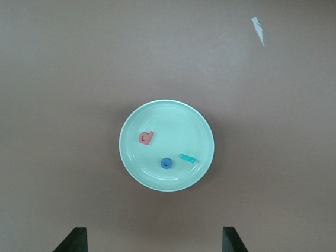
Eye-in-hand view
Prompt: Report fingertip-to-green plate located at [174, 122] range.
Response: Something like 33.7 cm.

